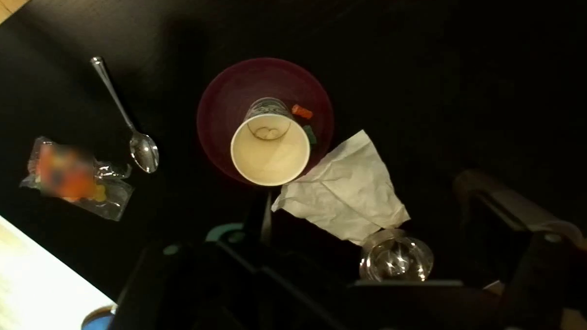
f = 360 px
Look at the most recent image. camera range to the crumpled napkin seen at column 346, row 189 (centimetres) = 55.6
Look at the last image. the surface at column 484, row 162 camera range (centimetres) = 55.5
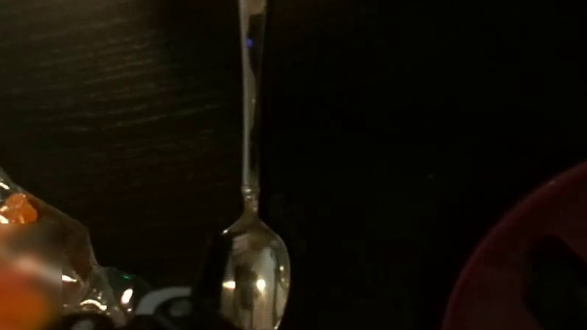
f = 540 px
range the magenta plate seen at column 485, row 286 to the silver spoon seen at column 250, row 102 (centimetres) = 12.5
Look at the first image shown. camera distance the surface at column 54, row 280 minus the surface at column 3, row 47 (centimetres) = 108.1
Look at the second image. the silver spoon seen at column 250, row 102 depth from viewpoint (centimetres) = 21.6
